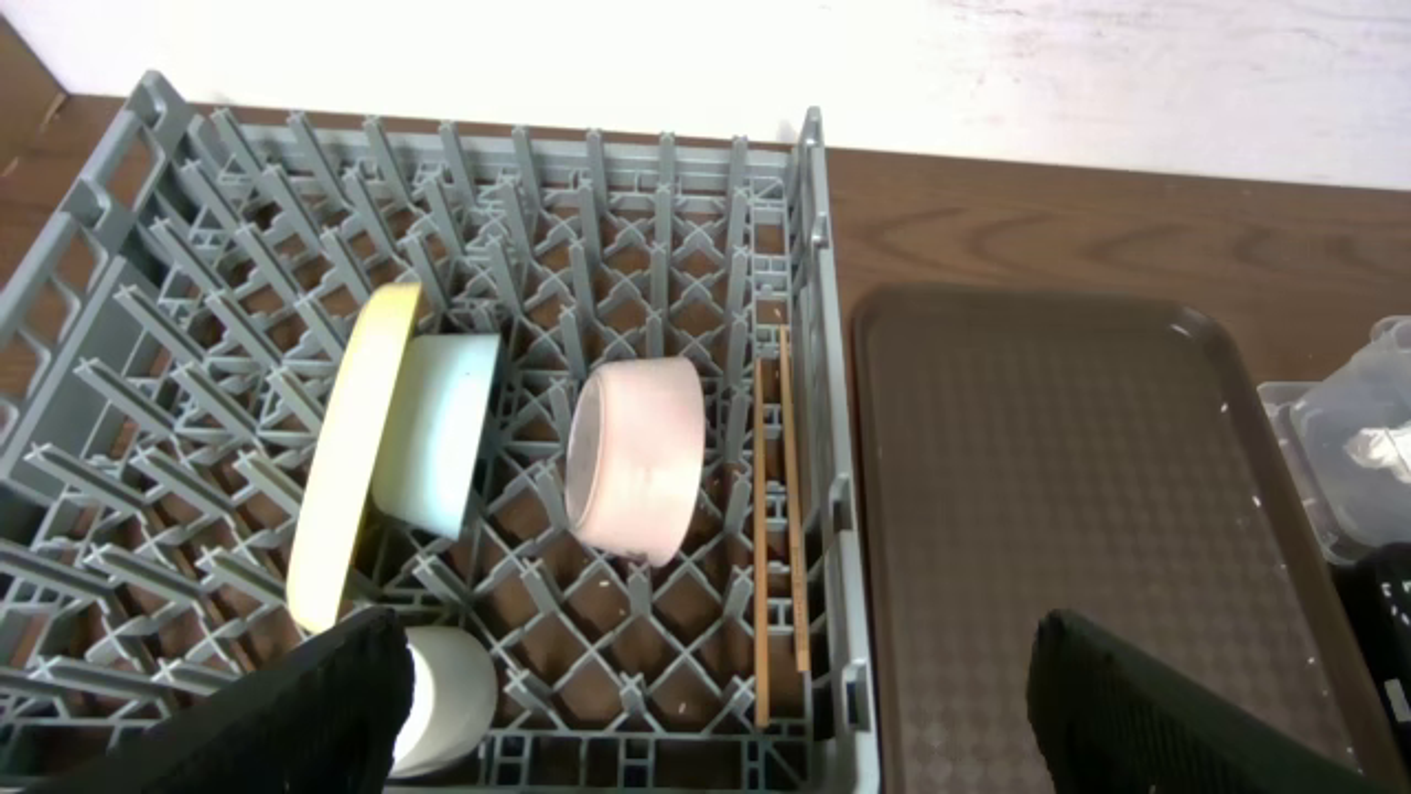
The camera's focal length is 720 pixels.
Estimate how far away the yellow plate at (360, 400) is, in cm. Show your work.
Actual size ~ 15.3 cm
Opposite edges: (302, 624), (391, 285)
Size in the image = sqrt((391 - 302)**2 + (624 - 285)**2) = 350 px
Depth = focal length * actual size / size in the image = 720 * 15.3 / 350 = 31.5 cm
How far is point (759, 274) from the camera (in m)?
0.55
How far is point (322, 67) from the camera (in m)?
0.60
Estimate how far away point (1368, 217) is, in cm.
64.2
